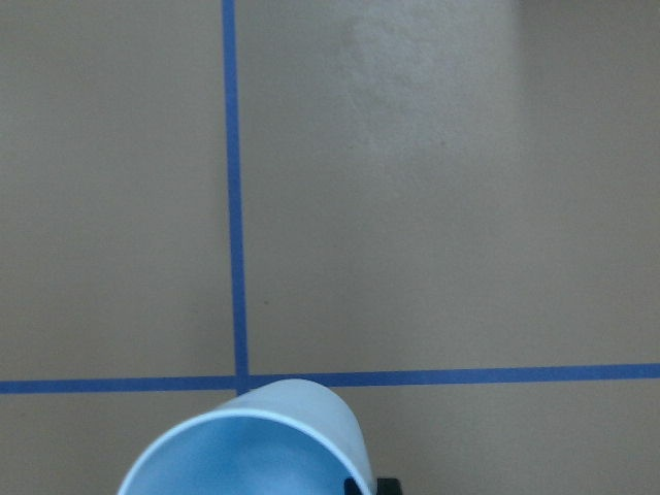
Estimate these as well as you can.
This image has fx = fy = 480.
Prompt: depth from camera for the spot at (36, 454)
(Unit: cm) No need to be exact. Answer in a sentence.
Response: The z-distance from the camera to the spot at (36, 454) is 37 centimeters.

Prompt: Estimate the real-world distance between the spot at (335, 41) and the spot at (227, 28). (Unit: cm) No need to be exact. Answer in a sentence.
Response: The straight-line distance between the spot at (335, 41) and the spot at (227, 28) is 9 centimeters.

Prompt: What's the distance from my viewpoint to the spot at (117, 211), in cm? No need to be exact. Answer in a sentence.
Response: The spot at (117, 211) has a depth from the camera of 37 centimeters.

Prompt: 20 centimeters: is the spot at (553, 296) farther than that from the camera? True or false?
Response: true

